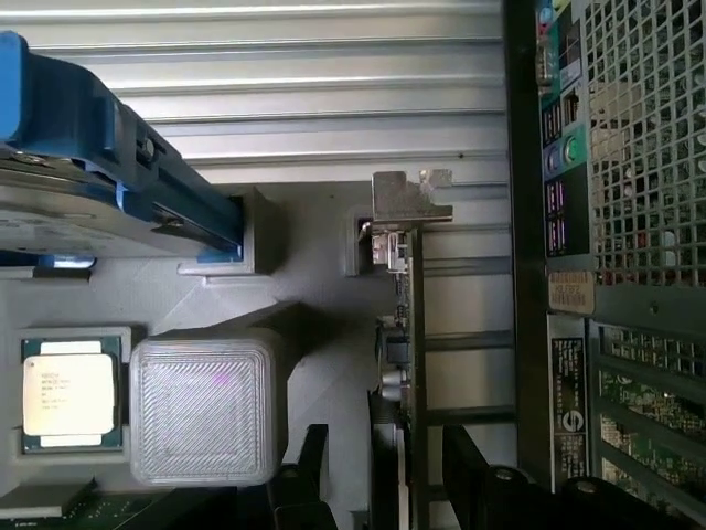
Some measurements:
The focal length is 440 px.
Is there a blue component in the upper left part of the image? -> Yes, there is.
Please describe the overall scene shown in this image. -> The image shows a view over a grey work surface holding computer hardware, including a square processor, a ribbed grey block and an upright circuit board with a metal bracket. A blue and metallic component stands at the upper left, and equipment with a perforated metal panel is on the right. Black gripper fingers extend into view from the bottom edge.
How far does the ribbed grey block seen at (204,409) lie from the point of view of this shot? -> 8.0 cm.
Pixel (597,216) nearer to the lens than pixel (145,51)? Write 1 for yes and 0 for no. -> 1
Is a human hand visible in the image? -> No, there is no human hand visible in the image.
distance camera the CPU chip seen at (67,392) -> 20.2 cm.
